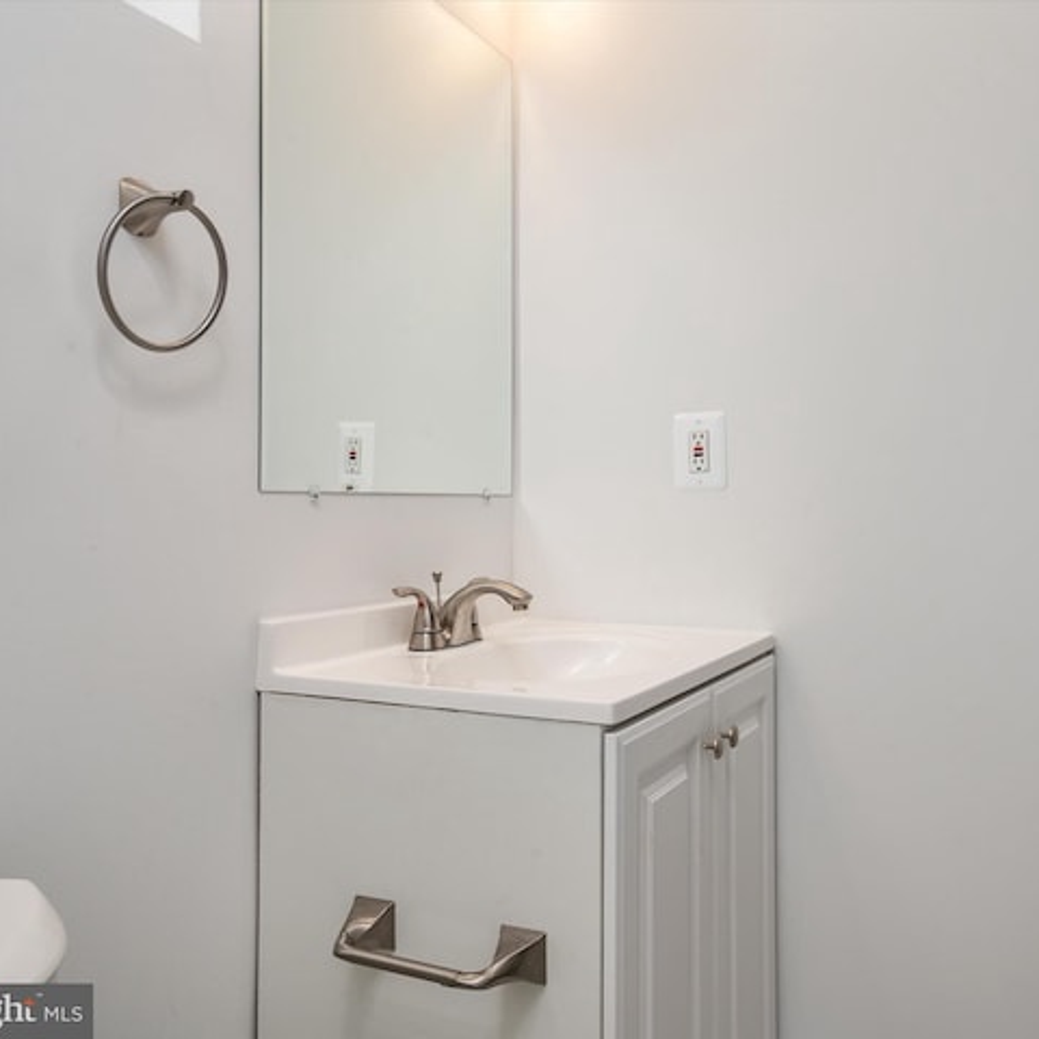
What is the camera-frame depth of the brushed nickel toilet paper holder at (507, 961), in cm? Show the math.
Edge pixels: (341, 928), (546, 970)
Actual size across the line of sight ≈ 22.9 cm
Apparent size = √((546 − 341)² + (970 − 928)²) = 209 px
Focal length ≈ 900 px
Depth = focal length × actual size / apparent size = 900 × 22.9 / 209 = 98.6 cm
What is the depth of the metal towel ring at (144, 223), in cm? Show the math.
Edge pixels: (162, 190), (162, 353)
Actual size across the line of sight ≈ 18.1 cm
Apparent size = 353 − 190 = 163 px
Depth = focal length × actual size / apparent size = 900 × 18.1 / 163 = 99.9 cm
